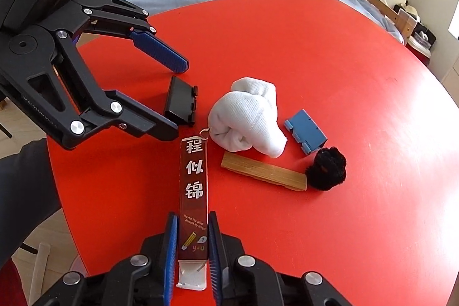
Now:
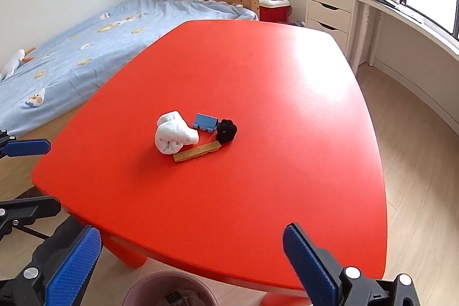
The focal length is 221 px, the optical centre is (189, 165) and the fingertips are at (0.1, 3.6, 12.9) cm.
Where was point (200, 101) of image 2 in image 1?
[311, 96]
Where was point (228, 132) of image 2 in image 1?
[329, 175]
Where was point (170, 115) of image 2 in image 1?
[260, 86]
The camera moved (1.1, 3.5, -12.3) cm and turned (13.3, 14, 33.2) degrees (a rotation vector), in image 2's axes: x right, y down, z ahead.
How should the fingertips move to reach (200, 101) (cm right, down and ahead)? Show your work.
Same point in image 1: (311, 96)
Lens distortion: too large to triangulate
Depth ≈ 34.3 cm
Right of the camera ≈ 1.8 cm
Down from the camera ≈ -10.1 cm
From the fingertips = (right, down, depth) - fingertips = (1.8, -10.1, 34.3) - (0.1, 3.6, 12.9) = (1.7, -13.7, 21.4) cm
If I closed now, would that point be between the fingertips? no
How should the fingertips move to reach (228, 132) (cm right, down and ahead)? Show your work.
Same point in image 1: (329, 175)
Lens distortion: too large to triangulate
Depth ≈ 26.9 cm
Right of the camera = (x - centre x) * depth / focal length = (228 - 189) * 26.9 / 221 = 4.7 cm
Down from the camera = (y - centre y) * depth / focal length = (132 - 165) * 26.9 / 221 = -4.0 cm
From the fingertips = (right, down, depth) - fingertips = (4.7, -4.0, 26.9) - (0.1, 3.6, 12.9) = (4.6, -7.6, 14.0) cm
If I closed now, would that point be between the fingertips? no
